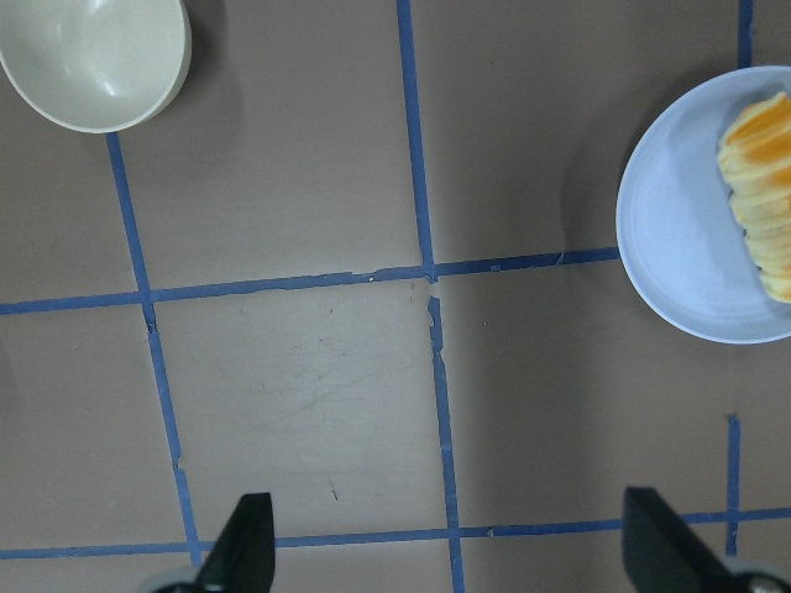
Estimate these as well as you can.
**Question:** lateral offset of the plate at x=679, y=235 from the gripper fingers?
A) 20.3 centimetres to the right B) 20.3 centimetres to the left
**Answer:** A

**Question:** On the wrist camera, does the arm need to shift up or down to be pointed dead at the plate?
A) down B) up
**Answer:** B

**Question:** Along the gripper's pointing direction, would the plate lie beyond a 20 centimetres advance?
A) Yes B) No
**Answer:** A

